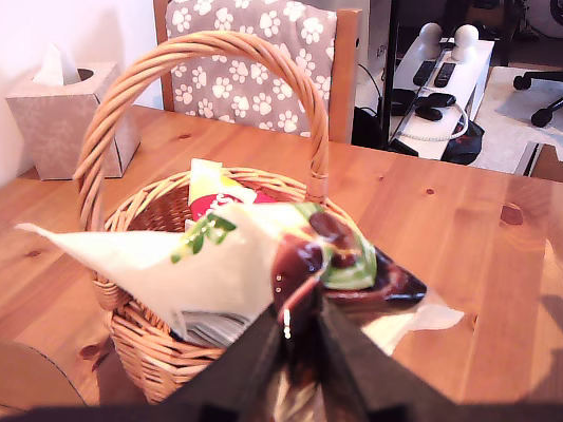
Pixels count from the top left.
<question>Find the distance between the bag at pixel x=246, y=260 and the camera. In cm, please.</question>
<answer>14.4 cm.</answer>
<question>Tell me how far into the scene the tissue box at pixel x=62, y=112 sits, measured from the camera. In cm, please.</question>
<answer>57.9 cm.</answer>
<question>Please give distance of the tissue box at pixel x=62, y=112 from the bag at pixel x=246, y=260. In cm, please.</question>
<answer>52.0 cm.</answer>
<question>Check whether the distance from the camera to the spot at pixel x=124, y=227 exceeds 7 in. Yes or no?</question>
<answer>Yes.</answer>
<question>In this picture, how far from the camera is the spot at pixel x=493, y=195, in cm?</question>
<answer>55.5 cm.</answer>
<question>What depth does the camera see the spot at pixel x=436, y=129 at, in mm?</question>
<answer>1325 mm.</answer>
